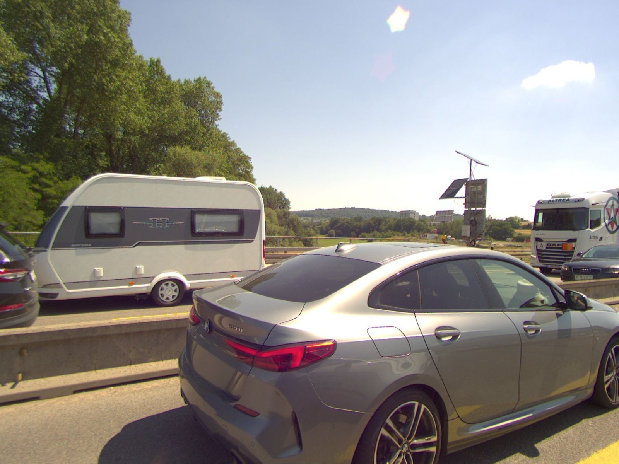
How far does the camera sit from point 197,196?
772cm

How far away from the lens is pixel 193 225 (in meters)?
7.70

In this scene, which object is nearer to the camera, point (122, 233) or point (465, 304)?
point (465, 304)

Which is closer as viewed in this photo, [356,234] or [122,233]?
[122,233]

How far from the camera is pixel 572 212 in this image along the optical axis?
64.3 ft

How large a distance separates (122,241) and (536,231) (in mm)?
18590

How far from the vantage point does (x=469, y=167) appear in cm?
2319

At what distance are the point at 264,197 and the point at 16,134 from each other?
34.4m

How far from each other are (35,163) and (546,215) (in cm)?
3478

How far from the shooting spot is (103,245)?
22.2 ft

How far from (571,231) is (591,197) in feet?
5.67

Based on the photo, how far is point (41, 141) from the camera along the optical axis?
3387cm

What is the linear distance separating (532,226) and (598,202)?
2733mm

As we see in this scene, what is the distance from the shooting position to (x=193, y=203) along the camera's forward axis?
7.69 meters

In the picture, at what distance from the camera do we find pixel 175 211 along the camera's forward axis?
295 inches

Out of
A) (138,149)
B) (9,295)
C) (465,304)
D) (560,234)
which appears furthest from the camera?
(138,149)

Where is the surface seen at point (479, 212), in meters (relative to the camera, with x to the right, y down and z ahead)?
(10.00, -1.08, 23.11)

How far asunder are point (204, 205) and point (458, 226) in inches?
760

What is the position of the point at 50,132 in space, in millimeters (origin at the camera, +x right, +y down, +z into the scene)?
(-22817, -8451, 32380)

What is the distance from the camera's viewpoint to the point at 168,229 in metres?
7.43

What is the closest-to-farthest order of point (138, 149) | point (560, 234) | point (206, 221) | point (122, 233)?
point (122, 233) → point (206, 221) → point (560, 234) → point (138, 149)

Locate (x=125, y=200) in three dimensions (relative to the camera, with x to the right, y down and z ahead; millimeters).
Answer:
(-3460, -563, 6992)

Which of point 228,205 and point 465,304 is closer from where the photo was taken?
point 465,304
